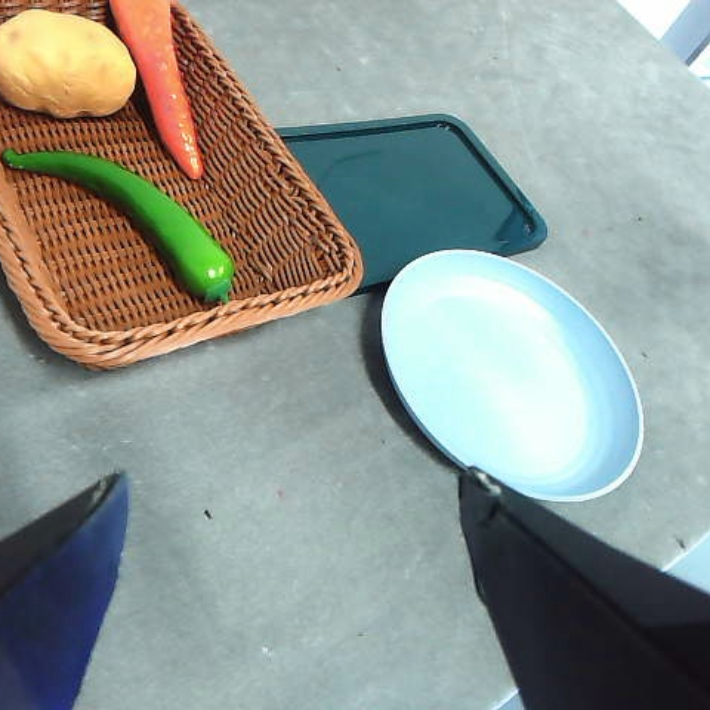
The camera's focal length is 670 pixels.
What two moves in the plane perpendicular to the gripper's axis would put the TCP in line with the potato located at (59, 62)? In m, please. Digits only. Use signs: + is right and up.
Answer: (-0.144, 0.095)
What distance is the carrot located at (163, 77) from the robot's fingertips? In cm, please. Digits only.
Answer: 38.7
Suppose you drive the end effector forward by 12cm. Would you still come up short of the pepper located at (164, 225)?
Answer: yep
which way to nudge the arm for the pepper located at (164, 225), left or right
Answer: left
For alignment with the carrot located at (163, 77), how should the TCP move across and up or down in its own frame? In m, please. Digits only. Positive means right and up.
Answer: (-0.088, 0.088)
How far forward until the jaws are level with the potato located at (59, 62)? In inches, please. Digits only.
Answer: 13.1
